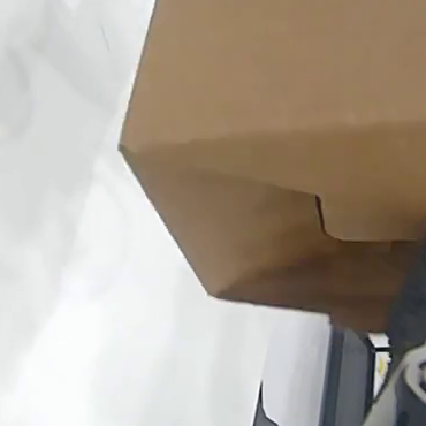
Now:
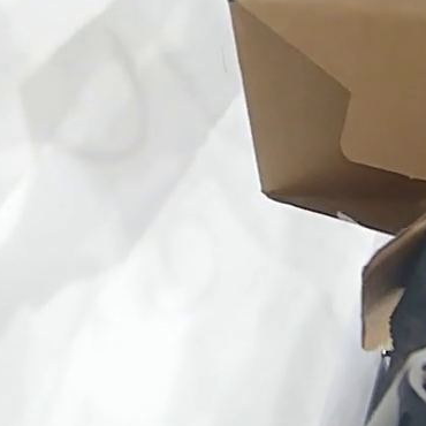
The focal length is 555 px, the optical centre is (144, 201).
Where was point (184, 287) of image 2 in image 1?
[90, 280]
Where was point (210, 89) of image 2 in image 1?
[92, 74]
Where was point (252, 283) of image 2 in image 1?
[166, 264]
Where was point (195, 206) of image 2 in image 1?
[91, 196]
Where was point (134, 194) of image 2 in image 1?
[18, 194]
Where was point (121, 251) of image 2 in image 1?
[11, 255]
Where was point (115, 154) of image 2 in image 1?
out of view
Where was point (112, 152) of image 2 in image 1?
out of view
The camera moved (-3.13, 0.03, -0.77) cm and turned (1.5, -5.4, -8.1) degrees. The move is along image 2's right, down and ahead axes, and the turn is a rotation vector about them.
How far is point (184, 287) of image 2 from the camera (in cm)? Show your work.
Match in image 1: (90, 280)
Lens distortion: small
With the camera's turn undone = (90, 280) rotated by (-1.5, 5.4, 8.1) degrees = (131, 290)
Parallax in x = 131 - 184 = -53 px
Pixels from centre = 131 - 144 = -13 px
Depth = (focal length × move right - pixels from centre × move ahead) / parallax = (555 × (-3.13) - (-13) × (-0.77)) / (-53) = (-1737.15 - 10.01) / (-53) = -1747.16 / (-53) = 33.0 cm
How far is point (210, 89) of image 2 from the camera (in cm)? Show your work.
Match in image 1: (92, 74)
Lens distortion: small
With the camera's turn undone = (92, 74) rotated by (-1.5, 5.4, 8.1) degrees = (162, 87)
Parallax in x = 162 - 210 = -48 px
Pixels from centre = 162 - 144 = 18 px
Depth = (focal length × move right - pixels from centre × move ahead) / parallax = (555 × (-3.13) - 18 × (-0.77)) / (-48) = (-1737.15 - (-13.86)) / (-48) = -1723.29 / (-48) = 35.9 cm
